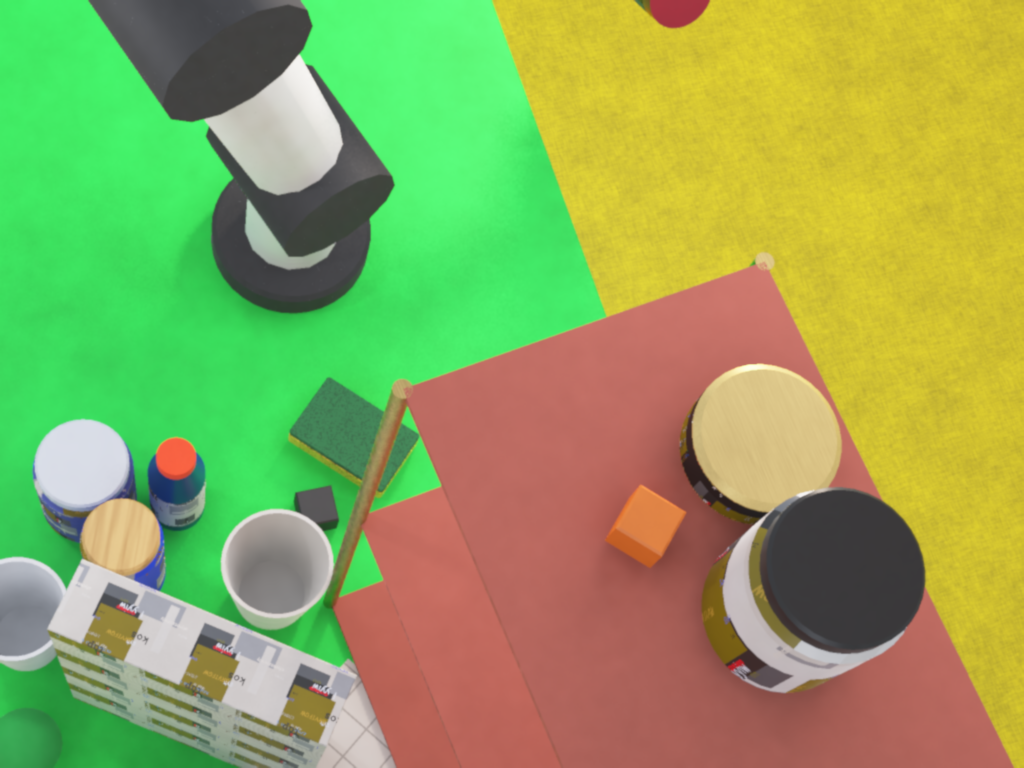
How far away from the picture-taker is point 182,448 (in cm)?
134.5

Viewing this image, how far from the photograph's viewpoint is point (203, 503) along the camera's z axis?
144.6 cm

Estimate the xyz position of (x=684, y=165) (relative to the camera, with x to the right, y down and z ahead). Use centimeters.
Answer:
(23.5, -29.7, 236.8)

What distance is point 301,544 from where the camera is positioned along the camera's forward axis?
1418mm

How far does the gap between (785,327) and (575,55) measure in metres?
1.448

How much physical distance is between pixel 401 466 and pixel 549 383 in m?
0.556

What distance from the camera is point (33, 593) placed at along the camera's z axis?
1392 mm

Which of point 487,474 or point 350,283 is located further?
point 350,283

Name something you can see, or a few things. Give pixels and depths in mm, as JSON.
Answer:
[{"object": "can", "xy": [758, 441], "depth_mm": 947}, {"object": "bottle", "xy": [177, 485], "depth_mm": 1360}]

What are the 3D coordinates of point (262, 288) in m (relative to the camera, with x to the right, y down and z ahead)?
(-0.217, -0.083, 1.515)

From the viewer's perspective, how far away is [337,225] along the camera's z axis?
142.3cm

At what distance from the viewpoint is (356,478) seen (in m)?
1.491

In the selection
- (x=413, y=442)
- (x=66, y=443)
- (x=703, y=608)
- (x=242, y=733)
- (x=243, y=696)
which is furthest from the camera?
(x=413, y=442)

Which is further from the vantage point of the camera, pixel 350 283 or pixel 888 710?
pixel 350 283

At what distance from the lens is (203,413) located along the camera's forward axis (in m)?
1.505

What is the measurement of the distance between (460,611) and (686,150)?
51.05 inches

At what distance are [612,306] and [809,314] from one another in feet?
0.886

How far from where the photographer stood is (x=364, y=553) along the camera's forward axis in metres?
1.488
